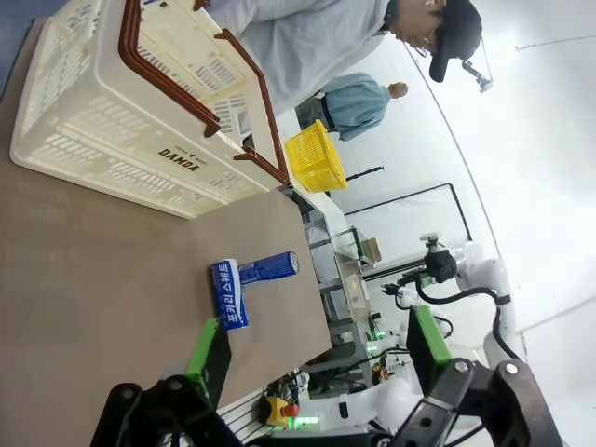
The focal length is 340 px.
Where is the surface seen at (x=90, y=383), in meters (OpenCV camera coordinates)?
(-0.236, 0.175, 0.304)

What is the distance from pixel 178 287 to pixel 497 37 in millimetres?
5345

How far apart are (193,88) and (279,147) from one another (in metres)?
0.220

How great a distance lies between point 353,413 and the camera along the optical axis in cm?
97.2

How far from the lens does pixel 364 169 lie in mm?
4490

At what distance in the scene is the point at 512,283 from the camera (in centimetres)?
358.2

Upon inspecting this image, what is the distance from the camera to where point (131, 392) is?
9.1 cm

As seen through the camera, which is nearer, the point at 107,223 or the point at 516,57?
the point at 107,223

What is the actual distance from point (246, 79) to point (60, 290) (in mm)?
502

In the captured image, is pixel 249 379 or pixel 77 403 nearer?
pixel 77 403

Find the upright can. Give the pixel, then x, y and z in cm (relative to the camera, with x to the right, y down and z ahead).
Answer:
(271,266), at (-5.5, 7.7, 67.5)

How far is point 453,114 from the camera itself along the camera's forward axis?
404.8 centimetres

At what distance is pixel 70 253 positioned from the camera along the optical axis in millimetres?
339

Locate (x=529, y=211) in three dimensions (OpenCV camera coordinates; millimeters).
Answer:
(2924, -214, 3585)

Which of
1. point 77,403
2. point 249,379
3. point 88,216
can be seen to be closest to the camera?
point 77,403

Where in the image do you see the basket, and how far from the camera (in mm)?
[113, 158], 344 mm

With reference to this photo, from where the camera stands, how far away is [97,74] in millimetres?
233

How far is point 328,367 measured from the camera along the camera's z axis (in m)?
2.606

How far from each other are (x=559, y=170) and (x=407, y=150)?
7.043 ft
